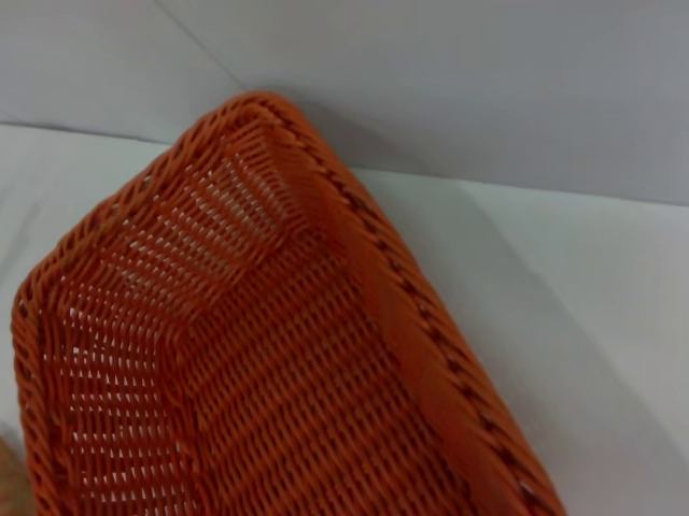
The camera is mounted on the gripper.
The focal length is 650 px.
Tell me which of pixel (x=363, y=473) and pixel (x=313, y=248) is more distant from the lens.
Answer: Pixel (x=313, y=248)
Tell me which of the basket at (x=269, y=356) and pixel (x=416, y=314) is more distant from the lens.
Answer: The basket at (x=269, y=356)
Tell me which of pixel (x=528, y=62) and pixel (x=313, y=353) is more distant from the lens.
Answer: Pixel (x=313, y=353)
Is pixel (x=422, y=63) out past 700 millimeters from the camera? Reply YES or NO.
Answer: NO
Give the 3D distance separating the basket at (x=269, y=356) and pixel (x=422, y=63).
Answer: 186 millimeters
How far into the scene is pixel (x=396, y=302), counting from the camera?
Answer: 269 millimeters
